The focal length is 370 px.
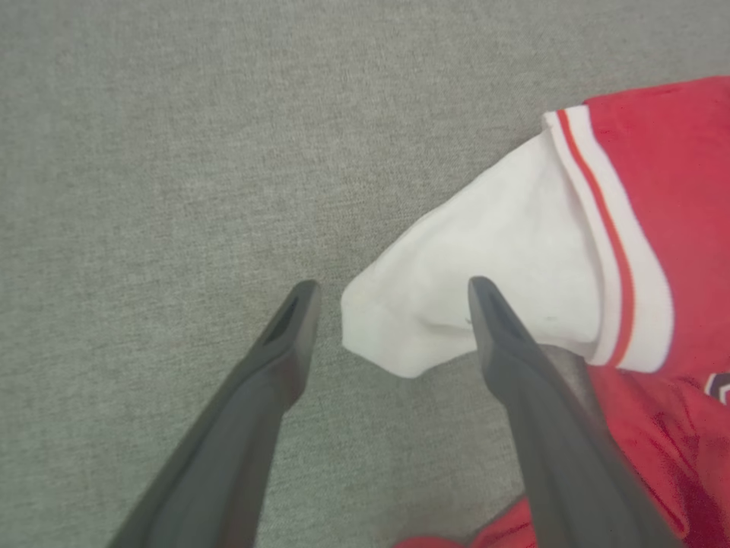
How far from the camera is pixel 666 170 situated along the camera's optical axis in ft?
0.405

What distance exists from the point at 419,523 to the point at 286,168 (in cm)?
15.1

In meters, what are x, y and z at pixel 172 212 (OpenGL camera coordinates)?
(-0.077, 0.025, -0.157)

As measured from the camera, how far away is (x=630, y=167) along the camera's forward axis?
12.6cm

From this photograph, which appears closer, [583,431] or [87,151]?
[583,431]

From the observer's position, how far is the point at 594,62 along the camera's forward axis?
0.584 feet

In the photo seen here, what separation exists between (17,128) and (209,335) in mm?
125

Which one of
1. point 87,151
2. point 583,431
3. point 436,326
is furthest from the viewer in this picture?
point 87,151

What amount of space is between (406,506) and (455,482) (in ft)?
0.068

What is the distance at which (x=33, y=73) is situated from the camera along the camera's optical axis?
0.173 m

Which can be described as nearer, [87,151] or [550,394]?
[550,394]

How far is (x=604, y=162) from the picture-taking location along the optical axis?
0.129 metres

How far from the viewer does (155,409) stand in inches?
5.65

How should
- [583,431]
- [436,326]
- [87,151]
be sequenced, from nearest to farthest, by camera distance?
[583,431]
[436,326]
[87,151]

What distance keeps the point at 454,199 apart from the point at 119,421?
0.148m

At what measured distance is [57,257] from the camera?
0.504 ft

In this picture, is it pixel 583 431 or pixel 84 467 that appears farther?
pixel 84 467

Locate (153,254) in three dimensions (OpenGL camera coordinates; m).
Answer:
(-0.082, 0.008, -0.154)

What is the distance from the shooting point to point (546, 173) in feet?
0.458

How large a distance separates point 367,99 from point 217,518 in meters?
0.164

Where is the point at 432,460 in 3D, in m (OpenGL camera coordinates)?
(0.026, -0.072, -0.142)

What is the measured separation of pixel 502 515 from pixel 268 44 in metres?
0.229

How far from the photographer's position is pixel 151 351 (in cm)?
14.7
